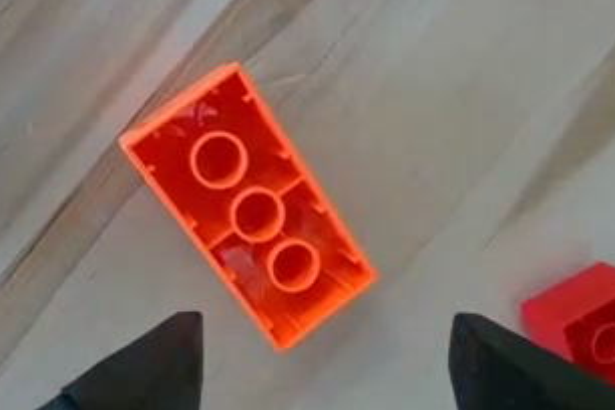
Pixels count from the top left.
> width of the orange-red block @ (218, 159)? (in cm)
Around 3.2cm
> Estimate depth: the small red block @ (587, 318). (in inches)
Around 7.6in
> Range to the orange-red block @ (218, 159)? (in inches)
Around 6.0in
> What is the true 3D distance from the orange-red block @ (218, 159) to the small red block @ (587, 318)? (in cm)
Around 12.1cm
